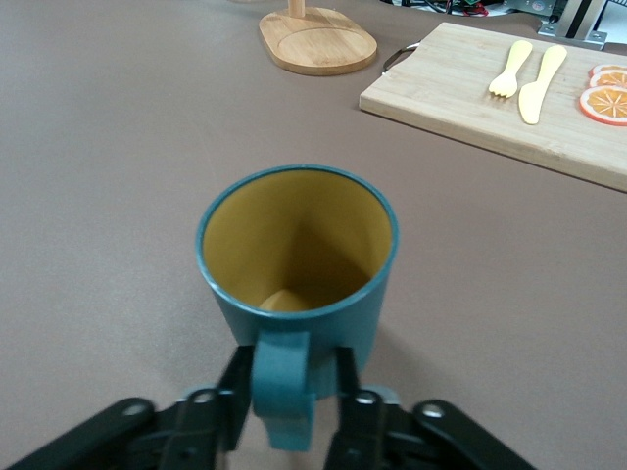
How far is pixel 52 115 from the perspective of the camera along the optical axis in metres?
0.407

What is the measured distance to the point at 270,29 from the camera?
53.1cm

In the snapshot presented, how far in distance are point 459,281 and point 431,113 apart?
0.616 feet

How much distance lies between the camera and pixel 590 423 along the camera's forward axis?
192 mm

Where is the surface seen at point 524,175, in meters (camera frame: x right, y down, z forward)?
(0.179, -0.055, 0.324)

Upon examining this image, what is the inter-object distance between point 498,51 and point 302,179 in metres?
0.408

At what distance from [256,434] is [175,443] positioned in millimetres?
115

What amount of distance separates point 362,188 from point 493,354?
13.1cm

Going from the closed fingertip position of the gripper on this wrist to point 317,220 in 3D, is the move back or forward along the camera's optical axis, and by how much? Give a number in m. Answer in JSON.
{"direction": "forward", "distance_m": 0.027}

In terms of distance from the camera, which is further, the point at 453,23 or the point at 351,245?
the point at 453,23

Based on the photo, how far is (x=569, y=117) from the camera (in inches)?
13.93

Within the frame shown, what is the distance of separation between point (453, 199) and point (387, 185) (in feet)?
0.177

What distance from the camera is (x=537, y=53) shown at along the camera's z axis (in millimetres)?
442

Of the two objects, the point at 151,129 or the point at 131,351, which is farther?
the point at 151,129

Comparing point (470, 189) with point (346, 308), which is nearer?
point (346, 308)

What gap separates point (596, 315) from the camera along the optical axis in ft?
0.766

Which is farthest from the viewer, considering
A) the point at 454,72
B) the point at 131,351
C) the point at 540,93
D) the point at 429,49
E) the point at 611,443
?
the point at 429,49

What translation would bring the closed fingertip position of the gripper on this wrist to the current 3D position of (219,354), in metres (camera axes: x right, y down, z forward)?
(-0.046, 0.006, 0.058)

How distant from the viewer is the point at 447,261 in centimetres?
26.4

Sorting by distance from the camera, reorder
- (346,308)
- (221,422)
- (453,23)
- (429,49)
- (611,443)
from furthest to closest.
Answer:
1. (453,23)
2. (429,49)
3. (611,443)
4. (346,308)
5. (221,422)

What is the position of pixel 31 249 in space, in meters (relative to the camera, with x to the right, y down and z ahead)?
(-0.212, 0.007, 0.280)

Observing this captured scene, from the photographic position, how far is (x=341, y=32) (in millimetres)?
521

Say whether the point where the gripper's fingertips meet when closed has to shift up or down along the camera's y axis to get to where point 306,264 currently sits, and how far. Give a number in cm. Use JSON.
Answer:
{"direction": "up", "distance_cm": 4.8}

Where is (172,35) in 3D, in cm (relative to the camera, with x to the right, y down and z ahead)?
(-21.0, -29.7, 55.0)

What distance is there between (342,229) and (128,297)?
0.509ft

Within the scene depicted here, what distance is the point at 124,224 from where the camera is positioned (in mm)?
294

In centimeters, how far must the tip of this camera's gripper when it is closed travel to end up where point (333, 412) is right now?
4.9
